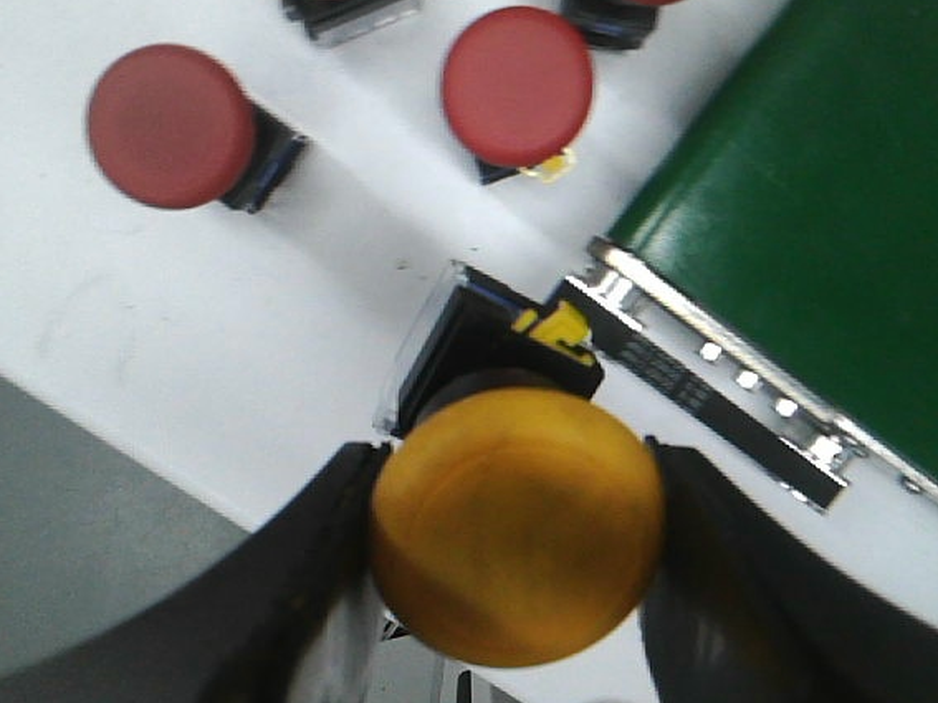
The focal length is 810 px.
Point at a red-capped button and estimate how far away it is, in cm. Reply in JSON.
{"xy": [518, 71], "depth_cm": 19.8}
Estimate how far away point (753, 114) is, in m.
0.212
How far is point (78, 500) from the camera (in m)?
1.134
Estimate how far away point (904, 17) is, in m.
0.211
